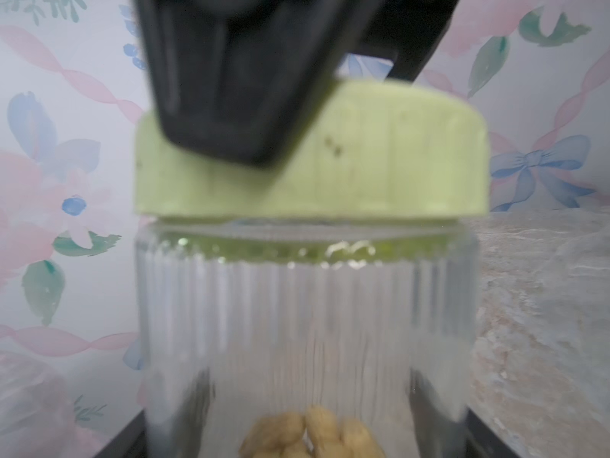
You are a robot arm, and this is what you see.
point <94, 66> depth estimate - 43.9cm.
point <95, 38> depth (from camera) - 44.0cm.
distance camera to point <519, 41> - 41.4cm.
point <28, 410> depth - 11.4cm.
